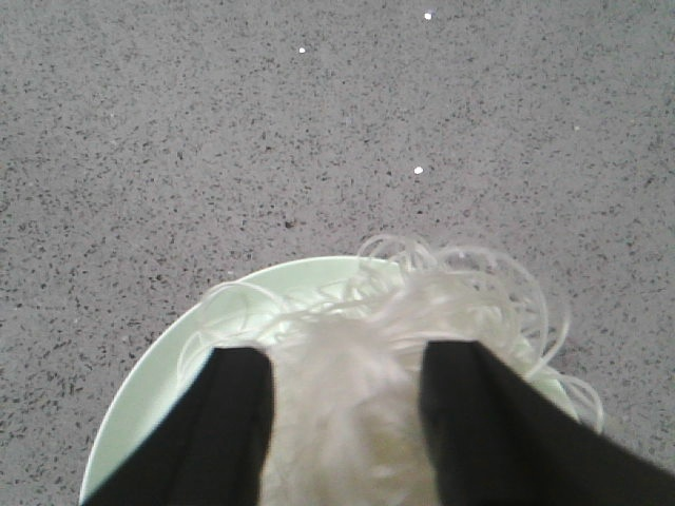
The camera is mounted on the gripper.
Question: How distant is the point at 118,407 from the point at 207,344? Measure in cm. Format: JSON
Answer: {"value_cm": 4.1}

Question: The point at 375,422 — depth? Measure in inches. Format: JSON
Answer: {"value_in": 6.3}

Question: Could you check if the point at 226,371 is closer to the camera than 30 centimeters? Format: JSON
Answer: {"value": true}

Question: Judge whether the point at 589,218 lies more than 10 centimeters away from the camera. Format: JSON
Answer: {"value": true}

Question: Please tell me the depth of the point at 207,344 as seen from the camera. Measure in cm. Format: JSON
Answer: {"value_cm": 22.3}

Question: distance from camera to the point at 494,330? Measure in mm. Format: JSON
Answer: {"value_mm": 223}

